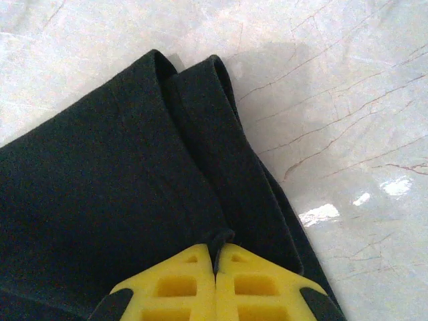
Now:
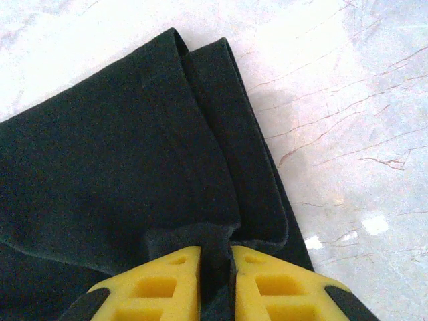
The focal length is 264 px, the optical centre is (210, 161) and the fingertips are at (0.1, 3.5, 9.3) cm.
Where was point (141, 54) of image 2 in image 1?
[119, 83]
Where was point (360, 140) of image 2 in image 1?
[378, 145]
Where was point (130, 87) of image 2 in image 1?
[108, 122]
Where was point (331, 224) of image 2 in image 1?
[348, 237]
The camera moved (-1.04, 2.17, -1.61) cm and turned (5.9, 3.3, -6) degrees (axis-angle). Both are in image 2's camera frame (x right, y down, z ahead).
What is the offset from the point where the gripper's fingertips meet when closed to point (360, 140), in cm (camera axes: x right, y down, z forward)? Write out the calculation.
Match in image 1: (378, 145)
Lens distortion: small
Without the rotation = (378, 145) rotated by (-5.9, -3.3, 6) degrees = (357, 189)
Shift in y = 189 - 140 = 49 px
Pixels from centre = 189 - 161 = 28 px
Depth = (focal length * move down - pixels from centre * move ahead) / shift = (264 * 2.17 - 28 * (-1.61)) / 49 = (572.88 - (-45.08)) / 49 = 617.96 / 49 = 12.6 cm
Right of the camera = (x - centre x) * depth / focal length = (360 - 210) * 12.6 / 264 = 7.2 cm
Down from the camera = (y - centre y) * depth / focal length = (140 - 161) * 12.6 / 264 = -1.0 cm
From the fingertips = (right, down, depth) - fingertips = (7.2, -1.0, 12.6) - (0.1, 3.5, 9.3) = (7.1, -4.5, 3.3) cm
Is that point where the fingertips would close? no
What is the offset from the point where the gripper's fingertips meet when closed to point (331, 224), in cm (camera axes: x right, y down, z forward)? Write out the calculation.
Match in image 1: (348, 237)
Lens distortion: small
Without the rotation = (348, 237) rotated by (-5.9, -3.3, 6) degrees = (324, 278)
Shift in y = 278 - 224 = 54 px
Pixels from centre = 278 - 161 = 117 px
Depth = (focal length * move down - pixels from centre * move ahead) / shift = (264 * 2.17 - 117 * (-1.61)) / 54 = (572.88 - (-188.37)) / 54 = 761.25 / 54 = 14.1 cm
Right of the camera = (x - centre x) * depth / focal length = (331 - 210) * 14.1 / 264 = 6.5 cm
Down from the camera = (y - centre y) * depth / focal length = (224 - 161) * 14.1 / 264 = 3.4 cm
From the fingertips = (right, down, depth) - fingertips = (6.5, 3.4, 14.1) - (0.1, 3.5, 9.3) = (6.4, -0.1, 4.8) cm
Is that point where the fingertips would close? no
